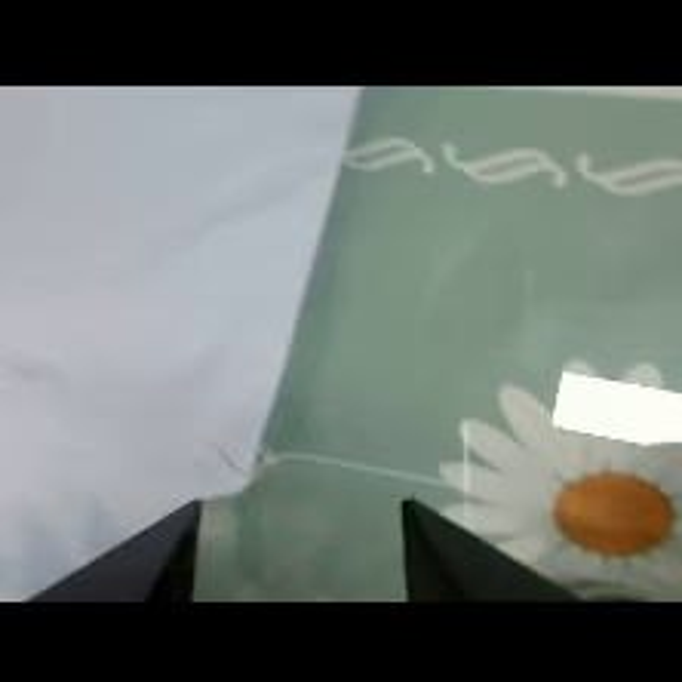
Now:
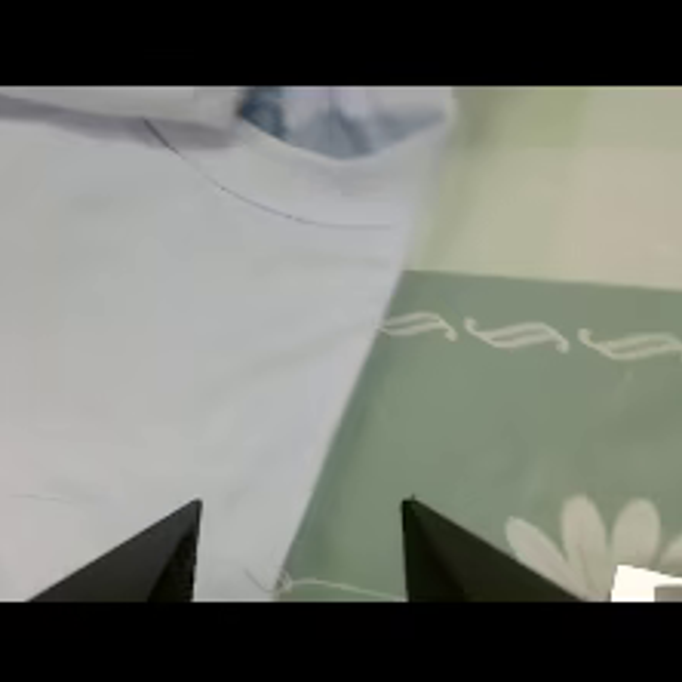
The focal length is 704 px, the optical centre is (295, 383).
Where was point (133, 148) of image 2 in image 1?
out of view
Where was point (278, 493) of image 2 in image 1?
[249, 359]
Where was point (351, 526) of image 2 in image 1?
[330, 390]
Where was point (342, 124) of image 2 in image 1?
out of view
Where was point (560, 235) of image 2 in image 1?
out of view
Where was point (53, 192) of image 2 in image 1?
out of view
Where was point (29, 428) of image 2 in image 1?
out of view
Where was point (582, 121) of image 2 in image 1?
out of view
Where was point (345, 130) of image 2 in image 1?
out of view
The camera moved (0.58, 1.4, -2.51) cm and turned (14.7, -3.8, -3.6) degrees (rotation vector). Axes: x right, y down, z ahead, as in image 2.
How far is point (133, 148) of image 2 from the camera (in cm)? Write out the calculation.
Same point in image 1: out of view, so can't triangulate
Depth ≈ 25.9 cm
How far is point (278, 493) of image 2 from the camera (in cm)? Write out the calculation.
Same point in image 1: (249, 359)
Lens distortion: small
With the camera's turn undone = (249, 359) rotated by (-14.7, 3.8, 3.6) degrees = (291, 541)
Disparity in y = 541 - 493 = 48 px
Pixels from centre = 541 - 383 = 158 px
Depth = (focal length * move down - pixels from centre * move ahead) / disparity = (704 * 1.4 - 158 * (-2.51)) / 48 = (985.6 - (-396.58)) / 48 = 1382.18 / 48 = 28.8 cm
